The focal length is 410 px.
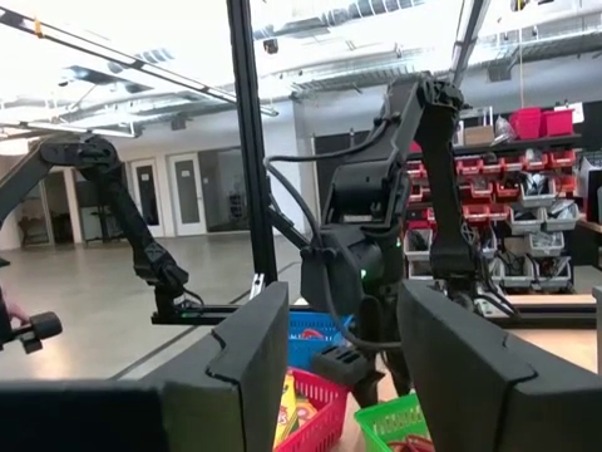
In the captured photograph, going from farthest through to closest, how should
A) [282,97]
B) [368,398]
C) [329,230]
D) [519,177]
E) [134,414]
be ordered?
[282,97]
[519,177]
[368,398]
[329,230]
[134,414]

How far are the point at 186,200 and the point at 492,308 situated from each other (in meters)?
4.909

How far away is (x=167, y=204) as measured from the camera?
17.300ft

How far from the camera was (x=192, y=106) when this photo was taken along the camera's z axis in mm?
5180

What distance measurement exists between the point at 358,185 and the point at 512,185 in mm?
2006

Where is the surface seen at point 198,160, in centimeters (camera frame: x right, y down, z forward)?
(-130.1, -84.0, 520.4)

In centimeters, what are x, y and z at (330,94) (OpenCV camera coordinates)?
(36.7, -162.8, 506.5)

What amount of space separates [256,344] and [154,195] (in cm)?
556.4

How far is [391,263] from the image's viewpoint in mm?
410

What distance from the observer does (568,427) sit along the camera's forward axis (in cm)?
4.7

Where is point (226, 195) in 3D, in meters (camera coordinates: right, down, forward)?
(-0.945, -0.391, 5.186)

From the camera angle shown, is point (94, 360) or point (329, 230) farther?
point (94, 360)

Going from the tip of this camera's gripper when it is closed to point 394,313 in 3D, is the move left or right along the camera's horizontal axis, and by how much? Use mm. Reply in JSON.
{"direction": "right", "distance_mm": 86}

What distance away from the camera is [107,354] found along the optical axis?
279.6 cm

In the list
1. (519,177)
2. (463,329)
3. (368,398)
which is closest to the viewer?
(463,329)

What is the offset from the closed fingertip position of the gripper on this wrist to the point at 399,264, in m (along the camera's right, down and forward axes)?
(0.090, 0.020, 0.309)

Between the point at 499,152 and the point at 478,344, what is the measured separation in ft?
7.480

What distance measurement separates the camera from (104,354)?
9.188 feet

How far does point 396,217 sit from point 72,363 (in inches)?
115.62

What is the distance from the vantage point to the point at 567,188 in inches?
79.08

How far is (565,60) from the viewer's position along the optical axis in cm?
423.4

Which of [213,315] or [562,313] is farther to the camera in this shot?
[213,315]

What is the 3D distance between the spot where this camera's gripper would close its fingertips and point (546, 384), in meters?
0.058

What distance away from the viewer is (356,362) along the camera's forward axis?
15.58 inches

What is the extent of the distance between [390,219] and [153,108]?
536.8 cm

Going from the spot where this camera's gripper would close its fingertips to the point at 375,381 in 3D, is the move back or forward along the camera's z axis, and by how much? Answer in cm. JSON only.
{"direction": "forward", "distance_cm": 30.1}

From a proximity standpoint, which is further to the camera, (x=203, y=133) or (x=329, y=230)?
(x=203, y=133)
